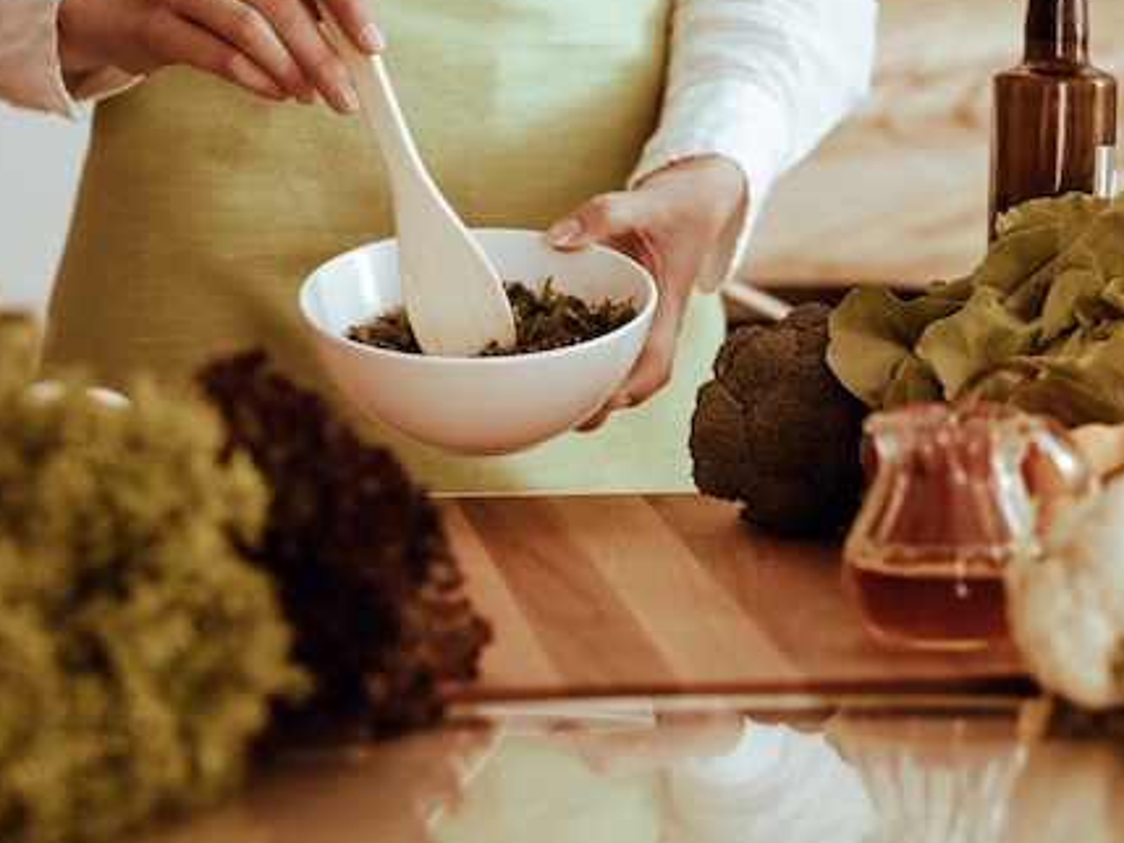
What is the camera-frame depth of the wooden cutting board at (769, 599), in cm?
93.2
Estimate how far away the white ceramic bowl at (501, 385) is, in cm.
102.9
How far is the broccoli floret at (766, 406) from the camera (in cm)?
105.5
